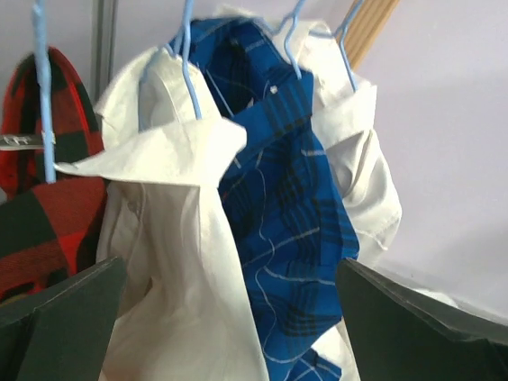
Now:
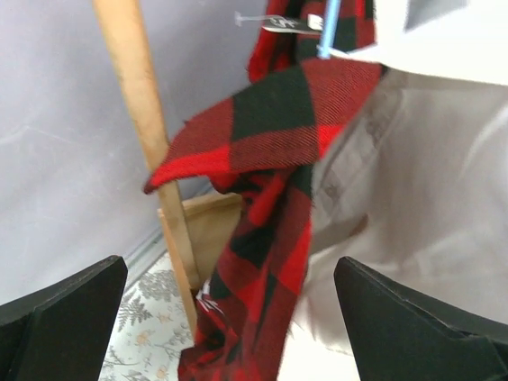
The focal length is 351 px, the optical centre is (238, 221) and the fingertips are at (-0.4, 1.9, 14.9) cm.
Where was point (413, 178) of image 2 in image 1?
[166, 244]
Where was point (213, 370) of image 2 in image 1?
out of view
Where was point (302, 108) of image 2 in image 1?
[41, 227]
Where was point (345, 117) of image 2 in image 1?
[82, 224]
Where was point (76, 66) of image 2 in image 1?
out of view
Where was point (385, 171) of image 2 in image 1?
[151, 240]
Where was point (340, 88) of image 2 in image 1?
[71, 204]
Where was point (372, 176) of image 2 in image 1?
[144, 245]
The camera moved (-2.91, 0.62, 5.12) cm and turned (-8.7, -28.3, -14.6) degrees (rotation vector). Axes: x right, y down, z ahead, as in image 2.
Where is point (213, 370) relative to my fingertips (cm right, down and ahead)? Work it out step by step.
Match in image 1: out of view, so can't triangulate
Estimated depth ≈ 29.0 cm
Right of the camera = (x − centre x) × depth / focal length = (213 − 238) × 29.0 / 351 = -2.1 cm
Down from the camera = (y − centre y) × depth / focal length = (370 − 221) × 29.0 / 351 = 12.3 cm
Offset = (right, down, depth) − fingertips = (-2.1, 12.3, 29.0) − (-0.4, 1.9, 14.9) = (-1.7, 10.4, 14.1) cm
Between the fingers? no
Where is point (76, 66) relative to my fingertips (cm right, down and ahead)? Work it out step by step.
Match in image 1: out of view, so can't triangulate
Estimated depth ≈ 29.8 cm
Right of the camera ≈ -14.0 cm
Down from the camera ≈ -13.3 cm
Offset = (right, down, depth) − fingertips = (-14.0, -13.3, 29.8) − (-0.4, 1.9, 14.9) = (-13.6, -15.2, 14.9) cm
Between the fingers? no
